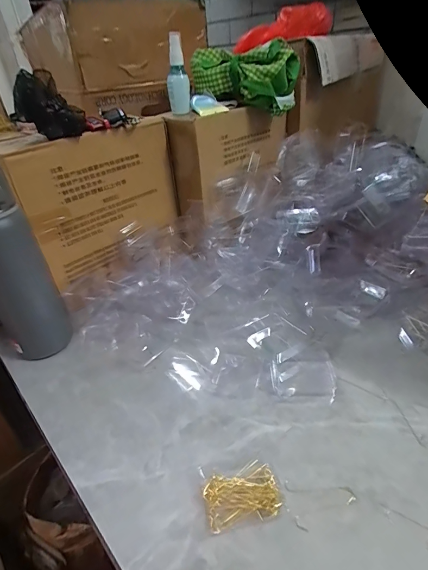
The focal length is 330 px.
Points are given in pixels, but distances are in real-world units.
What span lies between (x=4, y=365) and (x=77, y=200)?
0.28 m

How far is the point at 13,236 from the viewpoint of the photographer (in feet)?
1.41

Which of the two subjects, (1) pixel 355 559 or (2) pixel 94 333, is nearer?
(1) pixel 355 559

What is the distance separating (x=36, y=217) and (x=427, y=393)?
59.0 cm

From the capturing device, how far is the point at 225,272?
1.893 feet

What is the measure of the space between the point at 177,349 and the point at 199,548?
251 millimetres

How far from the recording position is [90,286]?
597 millimetres

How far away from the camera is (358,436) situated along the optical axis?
363 mm

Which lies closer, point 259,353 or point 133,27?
point 259,353

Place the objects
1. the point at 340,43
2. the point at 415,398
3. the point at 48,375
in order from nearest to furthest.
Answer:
1. the point at 415,398
2. the point at 48,375
3. the point at 340,43

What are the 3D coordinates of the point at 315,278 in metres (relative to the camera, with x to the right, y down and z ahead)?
(0.174, -0.011, 0.567)

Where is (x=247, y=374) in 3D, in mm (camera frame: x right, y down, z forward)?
(45, 122, 448)

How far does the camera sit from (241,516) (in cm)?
30.1

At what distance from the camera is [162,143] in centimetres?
60.5

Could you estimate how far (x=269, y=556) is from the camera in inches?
11.01

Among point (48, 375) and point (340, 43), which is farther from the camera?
point (340, 43)

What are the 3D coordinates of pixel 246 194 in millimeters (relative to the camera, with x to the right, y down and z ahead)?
(64, -177, 644)

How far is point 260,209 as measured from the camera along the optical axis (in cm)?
59.5

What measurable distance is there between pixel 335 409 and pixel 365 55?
2.573ft

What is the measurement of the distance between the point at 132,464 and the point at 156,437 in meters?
0.04

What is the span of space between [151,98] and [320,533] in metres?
0.84

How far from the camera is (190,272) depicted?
1.996 ft

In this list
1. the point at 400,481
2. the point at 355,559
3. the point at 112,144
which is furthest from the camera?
the point at 112,144
